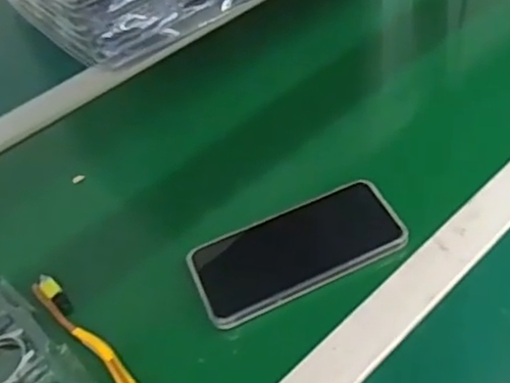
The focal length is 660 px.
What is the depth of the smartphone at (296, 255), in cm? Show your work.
Opposite edges: (200, 295), (394, 212)
Actual span across the line of sight ≈ 16.8 cm
Span in pixels = √((394 - 200)² + (295 - 212)²) = 211 px
Distance from the camera = focal length · actual span / span in pixels = 660 · 16.8 / 211 = 52.5 cm
